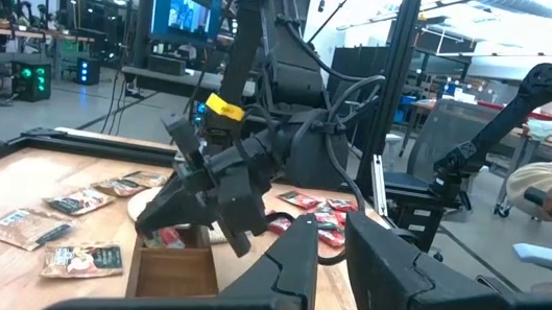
> Depth-wise, the point at (168, 12) or the point at (435, 206): which comes first? Tell me briefly.
Looks like the point at (435, 206).
> If I'm looking through this camera, how far away is the point at (392, 195)? Tell me briefly.
Roughly 0.819m from the viewpoint.
> What is the distance between the point at (139, 162) and the point at (21, 307), measured point to point? Answer in a sentence.
It comes to 0.425m.
> In this image, which is closer: the point at (415, 90) or the point at (139, 162)? Answer in a sentence.
I'd say the point at (139, 162).
> In this image, is the point at (21, 307) over 0.63m away from the camera?
no
> How far does the camera sit from the point at (213, 193)? Tell me briefly.
Looks like 0.356m.
